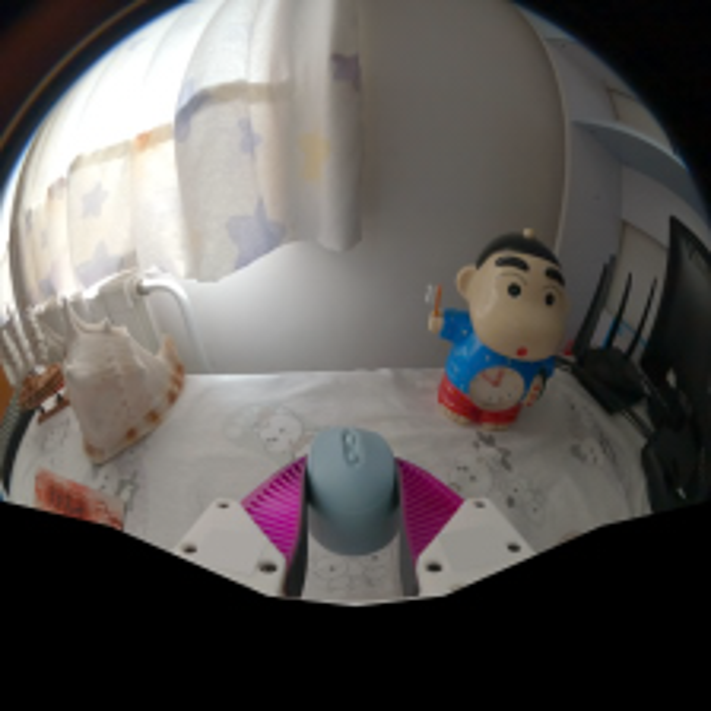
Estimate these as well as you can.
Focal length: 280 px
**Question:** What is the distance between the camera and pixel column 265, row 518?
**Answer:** Depth: 0.086 meters.

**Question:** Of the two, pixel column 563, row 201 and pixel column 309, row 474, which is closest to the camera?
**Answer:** Pixel column 309, row 474.

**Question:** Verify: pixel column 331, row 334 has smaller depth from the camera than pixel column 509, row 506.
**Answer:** No.

